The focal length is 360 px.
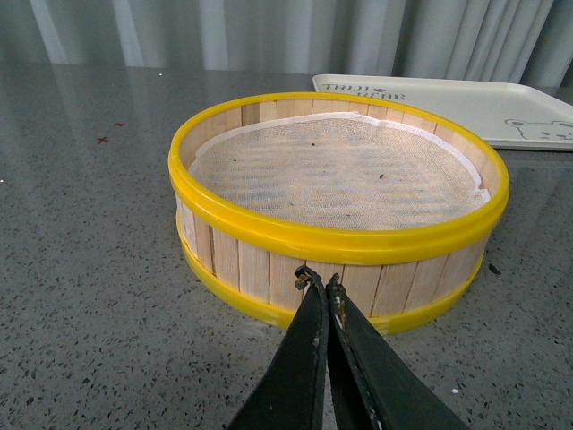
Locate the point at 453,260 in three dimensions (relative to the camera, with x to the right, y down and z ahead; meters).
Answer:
(0.084, 0.020, 0.177)

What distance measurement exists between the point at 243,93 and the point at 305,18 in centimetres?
19.4

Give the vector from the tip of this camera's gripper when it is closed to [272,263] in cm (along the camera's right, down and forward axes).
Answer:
(-1.5, -0.1, 6.8)

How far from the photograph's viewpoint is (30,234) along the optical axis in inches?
9.73

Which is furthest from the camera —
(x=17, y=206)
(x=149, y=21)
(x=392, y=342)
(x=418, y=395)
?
(x=149, y=21)

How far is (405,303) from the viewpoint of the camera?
0.595 ft

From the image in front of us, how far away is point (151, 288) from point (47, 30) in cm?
64.8

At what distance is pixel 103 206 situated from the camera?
27.9cm

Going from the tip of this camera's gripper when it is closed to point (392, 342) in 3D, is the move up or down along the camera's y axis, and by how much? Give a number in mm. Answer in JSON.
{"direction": "down", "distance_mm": 44}

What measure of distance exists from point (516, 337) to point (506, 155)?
28.0 centimetres

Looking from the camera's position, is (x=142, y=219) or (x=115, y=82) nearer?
(x=142, y=219)

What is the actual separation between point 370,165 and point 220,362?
7.81 inches

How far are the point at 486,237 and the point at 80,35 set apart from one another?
2.422 ft

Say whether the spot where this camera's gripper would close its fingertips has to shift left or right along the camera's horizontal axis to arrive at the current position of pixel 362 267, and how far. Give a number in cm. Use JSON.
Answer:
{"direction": "right", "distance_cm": 2.6}

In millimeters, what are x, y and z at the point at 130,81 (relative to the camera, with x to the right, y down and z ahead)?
(-259, -231, 589)

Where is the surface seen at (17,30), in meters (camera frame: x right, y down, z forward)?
(-0.485, -0.342, 0.641)

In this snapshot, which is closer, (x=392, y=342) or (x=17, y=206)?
(x=392, y=342)

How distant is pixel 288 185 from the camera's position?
0.267 metres

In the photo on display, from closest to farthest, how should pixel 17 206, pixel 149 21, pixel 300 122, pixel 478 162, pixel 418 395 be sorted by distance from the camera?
pixel 418 395, pixel 478 162, pixel 17 206, pixel 300 122, pixel 149 21

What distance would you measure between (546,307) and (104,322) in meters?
0.256

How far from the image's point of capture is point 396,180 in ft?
0.915

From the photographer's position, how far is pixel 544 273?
0.785ft

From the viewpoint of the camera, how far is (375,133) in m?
0.331

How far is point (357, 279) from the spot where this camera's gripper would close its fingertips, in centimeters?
7.0

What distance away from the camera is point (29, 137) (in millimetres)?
380

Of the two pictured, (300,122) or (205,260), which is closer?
(205,260)

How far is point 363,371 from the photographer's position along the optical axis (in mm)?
67
